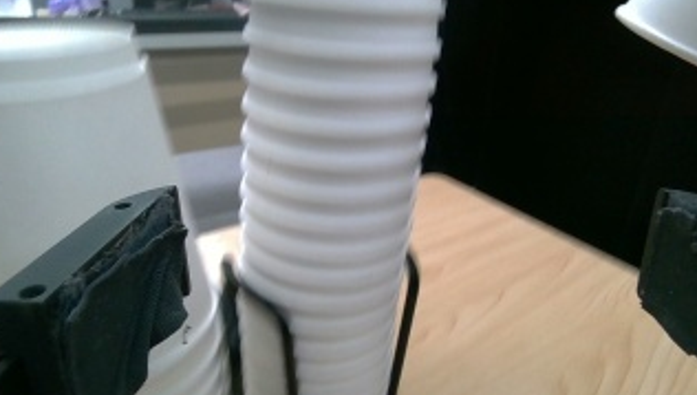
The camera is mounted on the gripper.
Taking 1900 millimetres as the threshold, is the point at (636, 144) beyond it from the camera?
no
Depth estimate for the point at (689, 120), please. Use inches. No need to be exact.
41 inches
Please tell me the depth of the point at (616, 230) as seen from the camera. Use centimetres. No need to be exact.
122 centimetres
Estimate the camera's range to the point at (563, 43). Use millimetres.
1239 millimetres
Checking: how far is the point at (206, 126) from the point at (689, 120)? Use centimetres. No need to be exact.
140 centimetres
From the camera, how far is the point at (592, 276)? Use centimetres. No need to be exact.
48 centimetres
